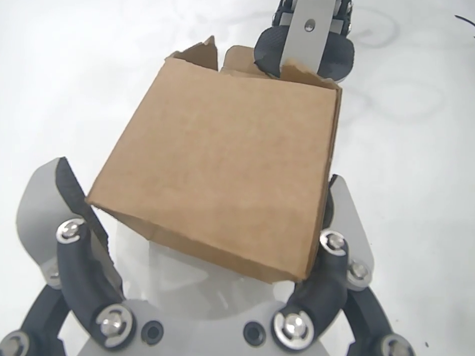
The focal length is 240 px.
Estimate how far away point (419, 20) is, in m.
0.242
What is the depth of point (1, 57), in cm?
26.5
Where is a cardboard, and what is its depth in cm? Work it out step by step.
Location: (216, 168)
Edge pixels: (132, 118), (326, 189)
Size in the image = √((326 - 132)² + (189 - 118)²) = 207 px
Physical size ≈ 7.9 cm
Distance from the camera = focal length × physical size / size in the image = 240 × 7.9 / 207 = 9.2 cm
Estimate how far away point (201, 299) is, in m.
0.136
